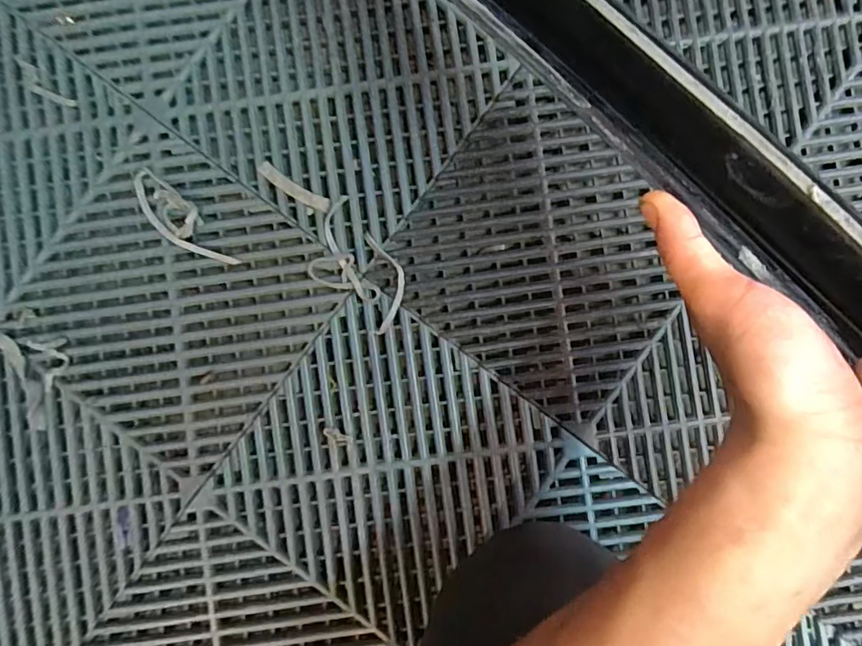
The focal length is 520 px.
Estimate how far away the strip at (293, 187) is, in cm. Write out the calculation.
Endpoints: (257, 166), (328, 210)
Actual span: about 6.2 cm
Span in pixels = sqrt((328 - 257)^2 + (210 - 166)^2) = 84 px
Distance = focal length * actual span / span in pixels = 520 * 6.2 / 84 = 38.4 cm
